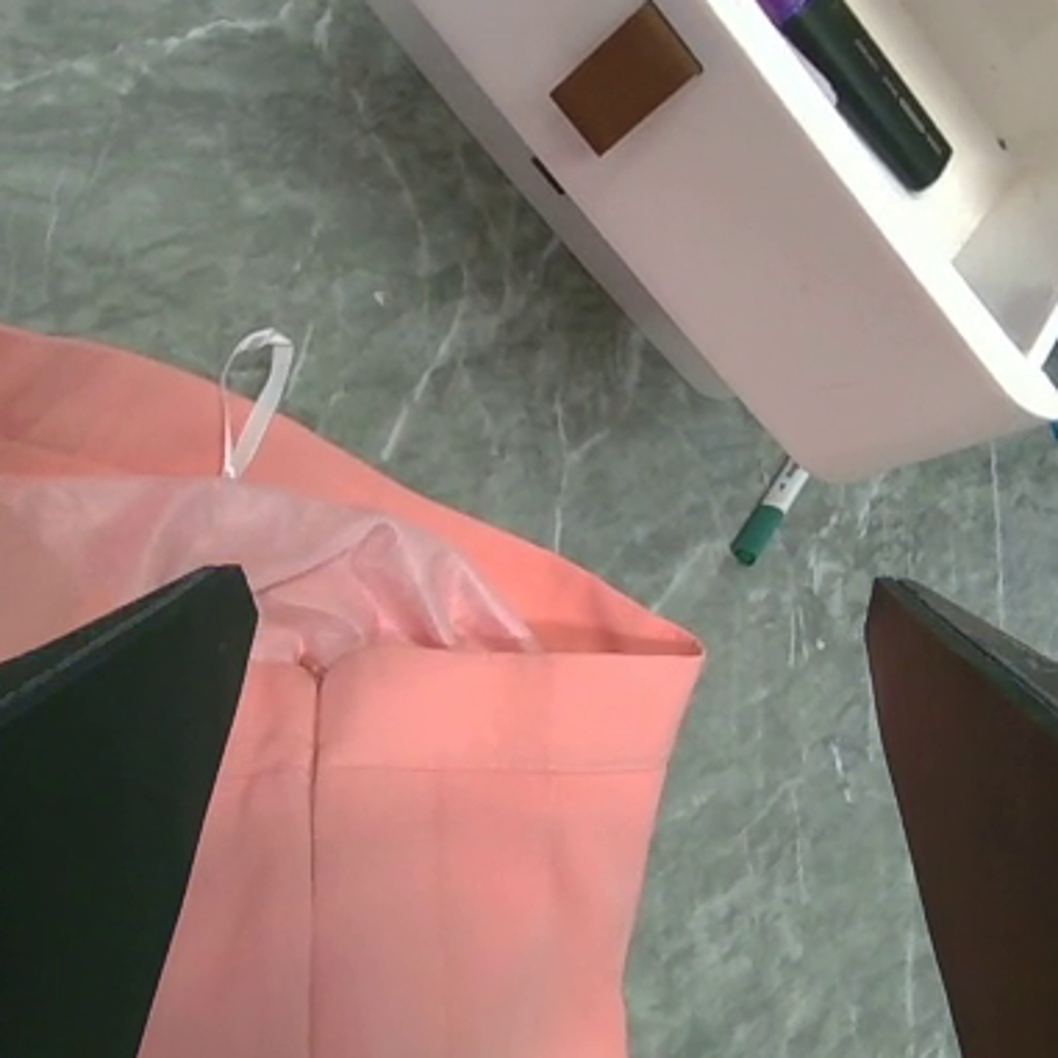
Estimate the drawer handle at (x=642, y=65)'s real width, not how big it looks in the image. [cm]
Just about 2.0 cm.
